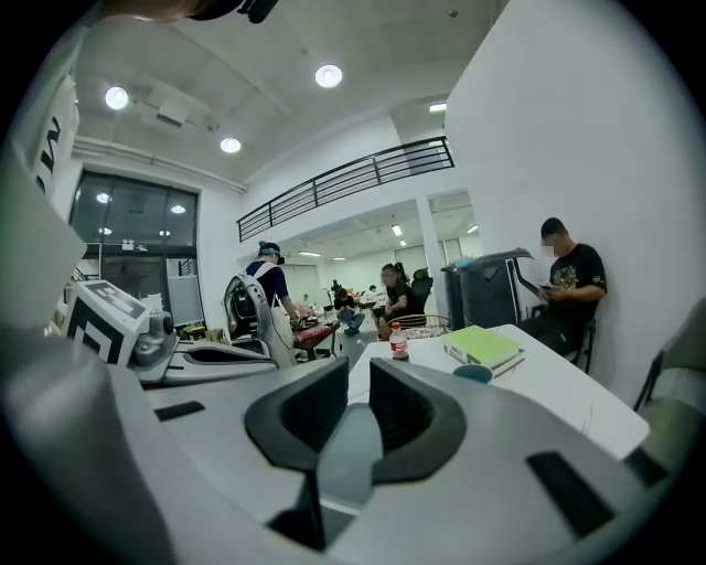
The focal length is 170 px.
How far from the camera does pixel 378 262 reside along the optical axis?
6.62 meters

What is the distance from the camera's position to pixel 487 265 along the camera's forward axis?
3.786ft

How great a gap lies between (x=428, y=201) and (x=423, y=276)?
5.706 feet

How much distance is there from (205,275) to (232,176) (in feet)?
11.04

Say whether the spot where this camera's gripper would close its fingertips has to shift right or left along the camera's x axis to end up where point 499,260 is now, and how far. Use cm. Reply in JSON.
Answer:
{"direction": "right", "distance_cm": 114.9}

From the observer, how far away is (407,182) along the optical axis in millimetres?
2821

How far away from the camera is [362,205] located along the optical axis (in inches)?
124.44

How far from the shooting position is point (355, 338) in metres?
3.14

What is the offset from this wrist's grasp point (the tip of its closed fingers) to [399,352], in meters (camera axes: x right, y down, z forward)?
(0.152, 0.197, 0.431)

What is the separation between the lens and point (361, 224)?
4010mm

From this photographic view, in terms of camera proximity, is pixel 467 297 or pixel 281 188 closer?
pixel 467 297

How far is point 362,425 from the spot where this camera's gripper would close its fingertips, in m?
0.35

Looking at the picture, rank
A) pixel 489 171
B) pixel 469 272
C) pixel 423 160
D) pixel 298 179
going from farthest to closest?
pixel 298 179 > pixel 423 160 > pixel 489 171 > pixel 469 272

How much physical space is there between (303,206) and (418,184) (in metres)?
2.66

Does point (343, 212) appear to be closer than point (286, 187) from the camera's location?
Yes

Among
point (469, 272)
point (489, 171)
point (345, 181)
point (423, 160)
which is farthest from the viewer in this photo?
point (345, 181)

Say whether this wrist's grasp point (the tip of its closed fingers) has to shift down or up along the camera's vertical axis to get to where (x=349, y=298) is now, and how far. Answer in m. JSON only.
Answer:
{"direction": "down", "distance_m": 0.355}

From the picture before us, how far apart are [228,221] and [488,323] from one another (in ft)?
21.50

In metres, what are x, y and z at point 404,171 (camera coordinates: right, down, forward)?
(0.939, -2.178, 2.959)

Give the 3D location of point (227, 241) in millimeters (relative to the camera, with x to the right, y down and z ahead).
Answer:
(-4037, -1202, 4371)

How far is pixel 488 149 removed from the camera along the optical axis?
136.8 cm

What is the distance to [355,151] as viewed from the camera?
10.812 ft

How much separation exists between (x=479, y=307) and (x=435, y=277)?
1.55 meters

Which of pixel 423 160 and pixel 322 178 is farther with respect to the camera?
pixel 322 178

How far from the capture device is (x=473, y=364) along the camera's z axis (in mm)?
277

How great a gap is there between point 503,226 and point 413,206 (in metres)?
1.98

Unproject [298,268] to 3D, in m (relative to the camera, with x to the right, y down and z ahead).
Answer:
(-2.306, -0.430, 6.294)
